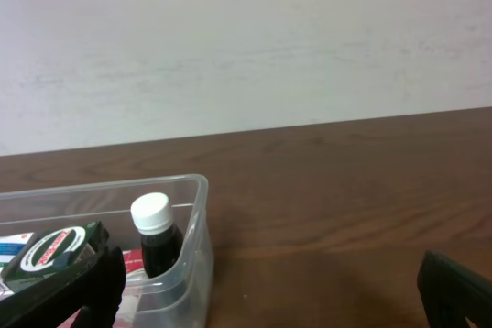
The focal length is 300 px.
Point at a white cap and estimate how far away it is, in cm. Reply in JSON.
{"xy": [150, 206], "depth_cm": 22.4}
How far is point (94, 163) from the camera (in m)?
0.56
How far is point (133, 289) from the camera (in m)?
0.19
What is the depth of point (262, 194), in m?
0.42
